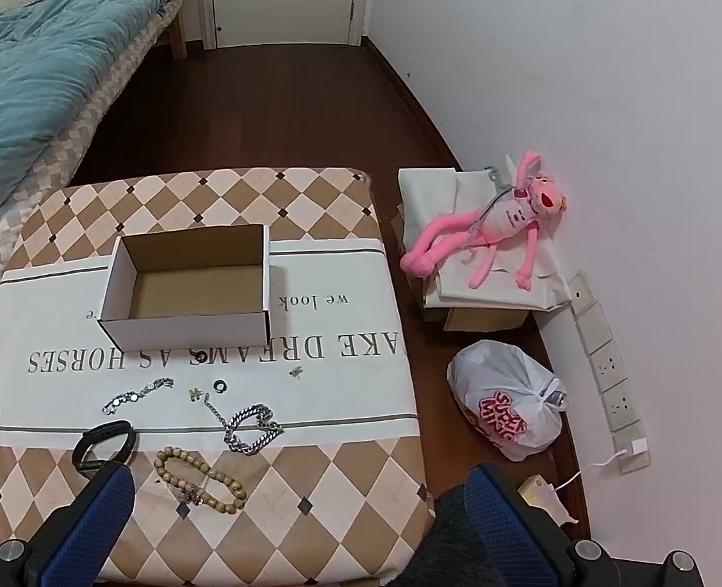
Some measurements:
How much distance separates the camera from the open white cardboard box @ 191,288?
1. 76.6 centimeters
2. 45.0 centimeters
3. 26.5 centimeters
4. 15.6 centimeters
2. 45.0 centimeters
Which is nearest the camera out of the white plastic bag @ 507,402 and the cloth-covered table @ 335,429?
1. the cloth-covered table
2. the white plastic bag
1. the cloth-covered table
Need depth of point 328,393 from the camera.
1. 61.9 centimeters
2. 40.7 centimeters
2. 40.7 centimeters
Which is farther away in this picture, the pink plush toy @ 494,231 or point 386,469?
1. point 386,469
2. the pink plush toy @ 494,231
2. the pink plush toy @ 494,231
Which is further off, point 551,416 or point 303,494?
1. point 303,494
2. point 551,416
2. point 551,416
